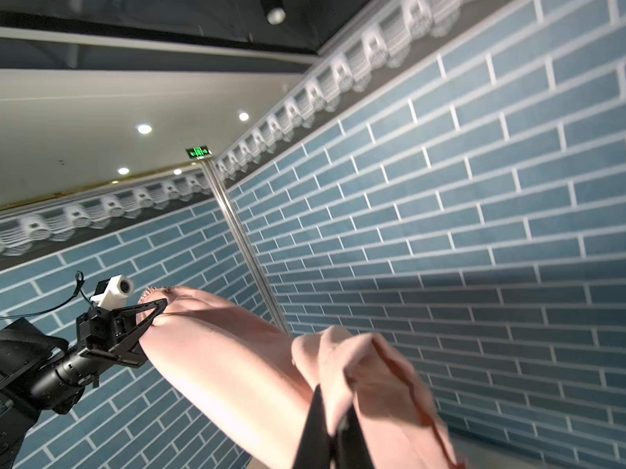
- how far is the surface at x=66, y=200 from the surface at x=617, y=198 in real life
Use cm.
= 109.5
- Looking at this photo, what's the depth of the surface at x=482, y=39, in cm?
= 37.6
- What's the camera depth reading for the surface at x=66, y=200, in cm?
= 70.1
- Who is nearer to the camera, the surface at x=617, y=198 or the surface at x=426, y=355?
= surface at x=617, y=198
